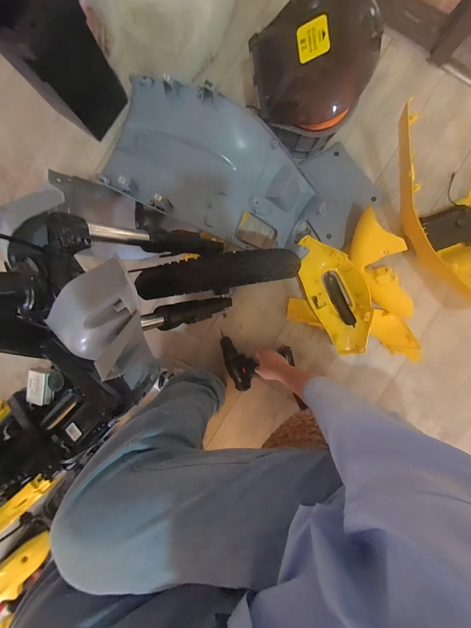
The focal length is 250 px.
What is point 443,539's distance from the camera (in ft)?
0.502

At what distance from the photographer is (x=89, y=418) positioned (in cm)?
56.3

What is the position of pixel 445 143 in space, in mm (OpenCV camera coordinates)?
(655, -532, 775)

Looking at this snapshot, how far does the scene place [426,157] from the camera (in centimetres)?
77.7

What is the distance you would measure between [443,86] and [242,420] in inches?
47.82

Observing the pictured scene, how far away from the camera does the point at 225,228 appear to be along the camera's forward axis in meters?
0.678

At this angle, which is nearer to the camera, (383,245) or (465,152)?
(383,245)

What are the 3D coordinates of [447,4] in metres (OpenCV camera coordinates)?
(0.591, -0.861, 0.692)

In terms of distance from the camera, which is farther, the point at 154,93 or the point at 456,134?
the point at 456,134

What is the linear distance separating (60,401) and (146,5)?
3.481 feet

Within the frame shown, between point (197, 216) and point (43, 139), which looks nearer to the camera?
point (197, 216)

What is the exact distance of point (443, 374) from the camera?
2.706 ft

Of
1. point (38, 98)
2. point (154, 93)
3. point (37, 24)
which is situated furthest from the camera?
point (38, 98)

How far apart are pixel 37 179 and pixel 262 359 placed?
0.912 metres

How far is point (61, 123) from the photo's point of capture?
0.760 metres

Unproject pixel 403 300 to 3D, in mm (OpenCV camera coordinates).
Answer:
(471, -38, 696)

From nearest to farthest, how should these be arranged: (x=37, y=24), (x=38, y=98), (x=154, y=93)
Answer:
(x=37, y=24)
(x=154, y=93)
(x=38, y=98)

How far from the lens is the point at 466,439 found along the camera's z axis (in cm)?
82.7

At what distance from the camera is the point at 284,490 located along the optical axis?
0.321 m

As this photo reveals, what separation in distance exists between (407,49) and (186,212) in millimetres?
872

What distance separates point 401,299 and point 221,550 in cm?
70.7

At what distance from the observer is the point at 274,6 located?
0.756 meters

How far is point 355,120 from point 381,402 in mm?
898
